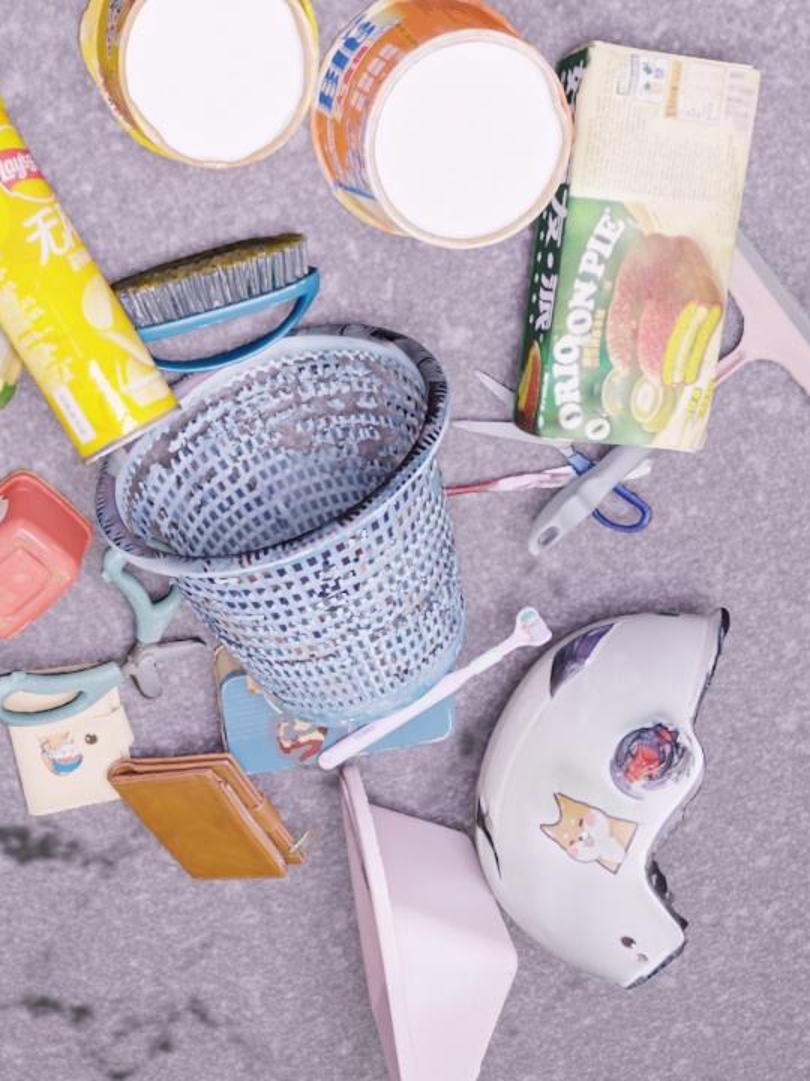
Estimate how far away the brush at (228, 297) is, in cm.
87.3
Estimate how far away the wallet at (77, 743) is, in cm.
100.7
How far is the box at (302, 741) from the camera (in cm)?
100.5
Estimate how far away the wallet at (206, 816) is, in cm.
101.3
